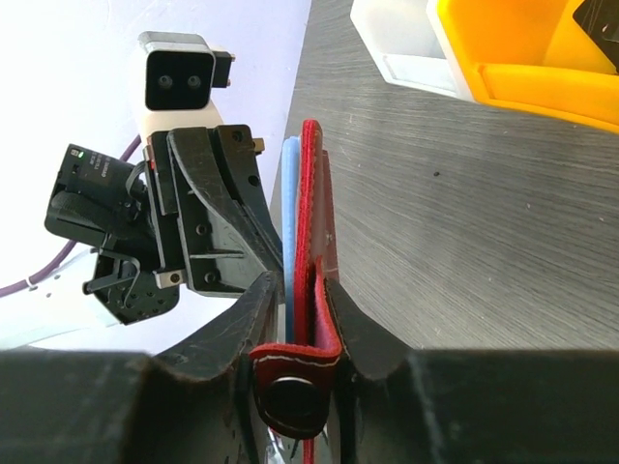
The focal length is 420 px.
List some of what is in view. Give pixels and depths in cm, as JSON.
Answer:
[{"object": "card holder", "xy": [311, 193], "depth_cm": 13.0}]

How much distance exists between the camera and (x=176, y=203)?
252 mm

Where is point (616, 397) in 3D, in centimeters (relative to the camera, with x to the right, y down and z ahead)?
(2.4, 1.3, 3.2)

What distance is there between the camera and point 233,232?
22.1cm

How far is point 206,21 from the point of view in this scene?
0.677 m

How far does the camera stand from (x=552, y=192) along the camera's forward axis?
0.238 metres

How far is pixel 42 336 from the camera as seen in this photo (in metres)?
0.372

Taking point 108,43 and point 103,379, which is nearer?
point 103,379

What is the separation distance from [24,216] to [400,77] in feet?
2.158

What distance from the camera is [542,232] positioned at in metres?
0.241

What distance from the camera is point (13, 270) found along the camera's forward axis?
2.319 feet

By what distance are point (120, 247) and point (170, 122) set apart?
0.392ft

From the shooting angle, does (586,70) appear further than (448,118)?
No

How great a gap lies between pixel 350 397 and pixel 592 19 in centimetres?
25.2

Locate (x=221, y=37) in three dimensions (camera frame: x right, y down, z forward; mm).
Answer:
(-148, -324, 692)

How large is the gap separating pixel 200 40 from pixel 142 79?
0.147 feet

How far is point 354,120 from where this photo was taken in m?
0.477

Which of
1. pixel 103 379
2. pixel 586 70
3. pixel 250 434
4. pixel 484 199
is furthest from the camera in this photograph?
pixel 484 199
